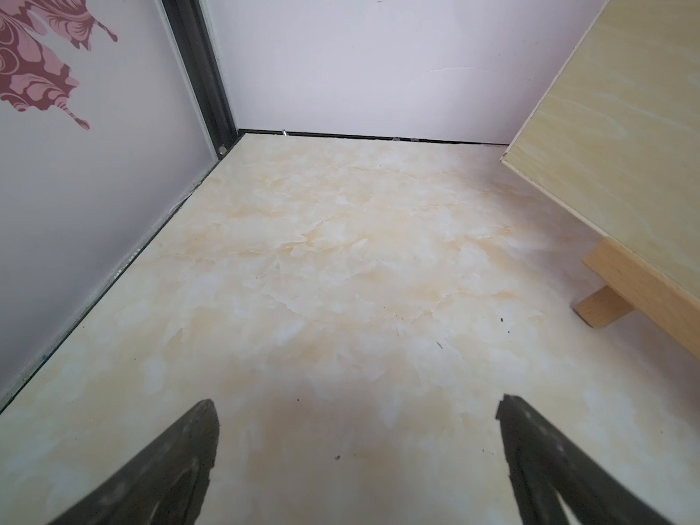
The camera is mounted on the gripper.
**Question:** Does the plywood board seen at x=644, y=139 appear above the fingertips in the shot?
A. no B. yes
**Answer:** B. yes

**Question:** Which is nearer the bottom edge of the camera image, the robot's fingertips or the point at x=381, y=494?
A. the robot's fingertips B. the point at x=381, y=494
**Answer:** B. the point at x=381, y=494

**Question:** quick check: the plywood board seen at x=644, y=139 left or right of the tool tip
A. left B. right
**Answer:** B. right

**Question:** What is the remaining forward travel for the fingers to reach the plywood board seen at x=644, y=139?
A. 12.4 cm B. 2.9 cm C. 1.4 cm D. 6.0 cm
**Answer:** A. 12.4 cm

